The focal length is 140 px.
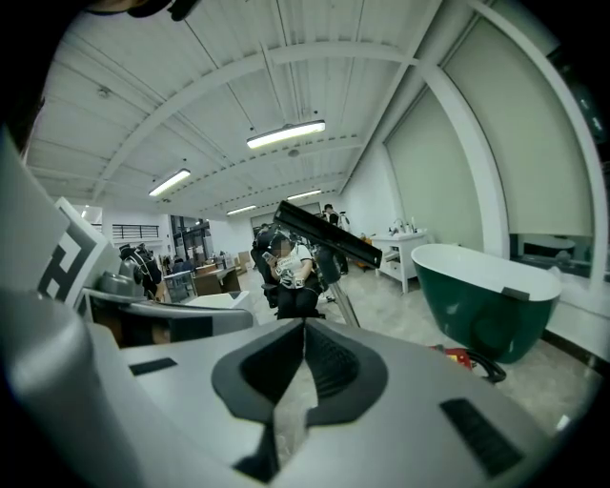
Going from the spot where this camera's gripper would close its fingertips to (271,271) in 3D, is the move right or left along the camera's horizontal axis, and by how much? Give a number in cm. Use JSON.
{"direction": "left", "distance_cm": 35.9}

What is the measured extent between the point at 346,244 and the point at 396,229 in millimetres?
2525

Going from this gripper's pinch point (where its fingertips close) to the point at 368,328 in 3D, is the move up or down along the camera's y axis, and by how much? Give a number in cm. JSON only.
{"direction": "down", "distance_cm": 77.6}

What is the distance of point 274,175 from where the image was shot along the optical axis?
3783mm

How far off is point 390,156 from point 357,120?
0.913 metres

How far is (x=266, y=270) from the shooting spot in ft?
4.898

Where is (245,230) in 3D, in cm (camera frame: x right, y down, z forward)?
(-203.2, -51.5, 457.7)

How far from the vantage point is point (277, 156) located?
2.707m

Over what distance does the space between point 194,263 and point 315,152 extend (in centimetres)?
521.0

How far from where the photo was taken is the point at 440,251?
1186mm

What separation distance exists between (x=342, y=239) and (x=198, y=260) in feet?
18.661

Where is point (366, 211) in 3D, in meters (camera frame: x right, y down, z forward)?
(1.668, -0.958, 3.770)

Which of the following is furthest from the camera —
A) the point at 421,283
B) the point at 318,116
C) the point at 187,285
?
the point at 187,285

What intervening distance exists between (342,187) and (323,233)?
191.79 inches

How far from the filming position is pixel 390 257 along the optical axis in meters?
1.778

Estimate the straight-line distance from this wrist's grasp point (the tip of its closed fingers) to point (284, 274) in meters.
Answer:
1.288

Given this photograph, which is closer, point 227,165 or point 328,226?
point 328,226

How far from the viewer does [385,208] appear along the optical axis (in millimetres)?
2733

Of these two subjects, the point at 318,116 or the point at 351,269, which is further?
the point at 351,269

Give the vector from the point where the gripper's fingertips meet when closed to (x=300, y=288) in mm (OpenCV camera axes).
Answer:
(-47, 356, 1237)

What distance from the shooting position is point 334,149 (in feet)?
8.673

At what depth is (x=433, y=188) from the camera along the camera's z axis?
1.520 metres

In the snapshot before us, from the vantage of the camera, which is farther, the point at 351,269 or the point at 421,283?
the point at 351,269

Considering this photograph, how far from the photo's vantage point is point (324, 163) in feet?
11.866

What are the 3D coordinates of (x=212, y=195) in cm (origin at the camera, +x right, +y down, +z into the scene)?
(-287.2, -151.8, 380.8)

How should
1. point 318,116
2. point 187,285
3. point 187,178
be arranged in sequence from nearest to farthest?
point 318,116, point 187,178, point 187,285

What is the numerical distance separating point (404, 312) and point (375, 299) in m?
0.483
